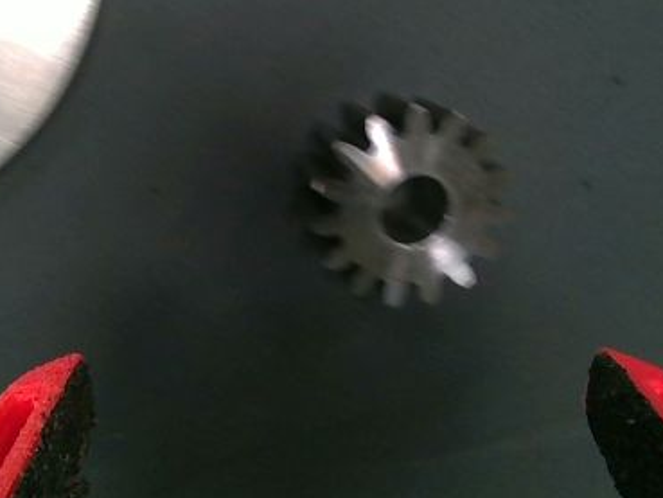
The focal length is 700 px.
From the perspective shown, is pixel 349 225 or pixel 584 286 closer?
pixel 349 225

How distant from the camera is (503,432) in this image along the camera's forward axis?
0.195m

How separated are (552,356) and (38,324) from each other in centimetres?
13.1

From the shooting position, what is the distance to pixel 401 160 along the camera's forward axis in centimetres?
15.7

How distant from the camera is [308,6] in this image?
0.146m

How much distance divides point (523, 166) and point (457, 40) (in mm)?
35

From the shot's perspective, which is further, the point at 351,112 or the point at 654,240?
the point at 654,240

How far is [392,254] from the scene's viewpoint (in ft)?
0.537

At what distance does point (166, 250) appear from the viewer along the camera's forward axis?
0.521 ft

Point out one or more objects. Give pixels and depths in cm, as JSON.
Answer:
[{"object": "loose gear", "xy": [408, 202], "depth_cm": 16.5}]

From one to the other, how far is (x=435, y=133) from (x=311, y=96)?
0.030 metres

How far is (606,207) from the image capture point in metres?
0.177

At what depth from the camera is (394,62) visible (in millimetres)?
154

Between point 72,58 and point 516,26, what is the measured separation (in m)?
0.097

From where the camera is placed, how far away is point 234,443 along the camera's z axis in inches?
7.03

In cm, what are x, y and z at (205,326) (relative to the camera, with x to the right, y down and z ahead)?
(-3.0, 1.9, 16.7)

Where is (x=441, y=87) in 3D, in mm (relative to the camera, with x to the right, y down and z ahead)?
(25, -37, 157)

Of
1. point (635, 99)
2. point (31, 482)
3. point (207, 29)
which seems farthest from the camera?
point (635, 99)
